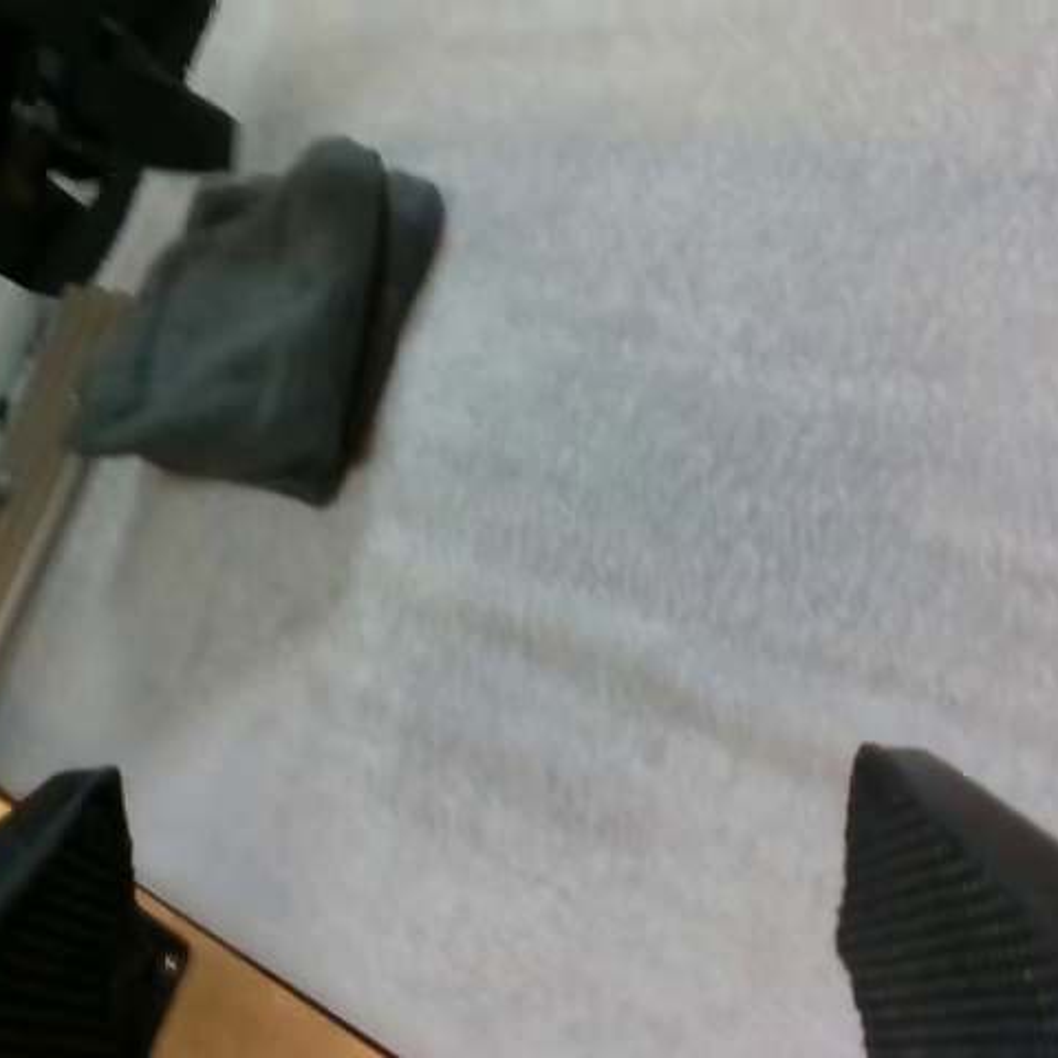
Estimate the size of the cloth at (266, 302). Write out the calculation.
Physical span ≈ 15.7 cm
Endpoints: (201, 471), (328, 142)
Span in the image = √((328 - 201)² + (471 - 142)²) = 353 px
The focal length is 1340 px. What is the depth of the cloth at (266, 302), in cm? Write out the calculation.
Distance from the camera = focal length × physical span / span in the image = 1340 × 15.7 / 353 = 59.6 cm
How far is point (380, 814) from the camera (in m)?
0.509
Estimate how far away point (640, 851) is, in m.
0.435
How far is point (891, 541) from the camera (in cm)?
41.5
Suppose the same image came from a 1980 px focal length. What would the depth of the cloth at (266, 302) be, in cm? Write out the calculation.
Distance from the camera = focal length × physical span / span in the image = 1980 × 15.7 / 353 = 88.1 cm
